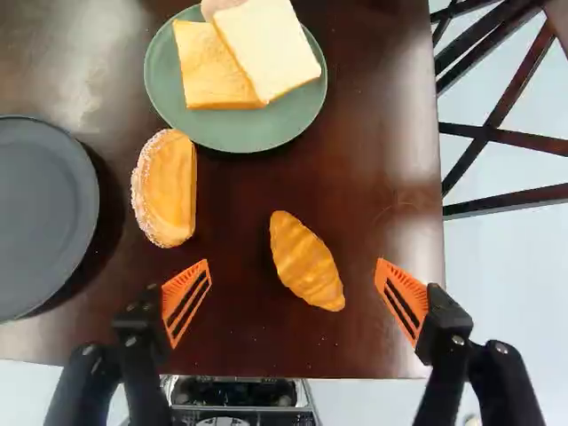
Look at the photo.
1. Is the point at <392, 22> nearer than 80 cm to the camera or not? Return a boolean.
true
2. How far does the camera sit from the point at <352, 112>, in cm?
32.9 cm
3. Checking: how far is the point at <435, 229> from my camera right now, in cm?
31.4 cm
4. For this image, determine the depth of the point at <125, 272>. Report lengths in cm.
25.8 cm
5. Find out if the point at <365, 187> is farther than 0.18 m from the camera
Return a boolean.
true
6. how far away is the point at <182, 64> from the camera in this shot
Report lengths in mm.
276 mm
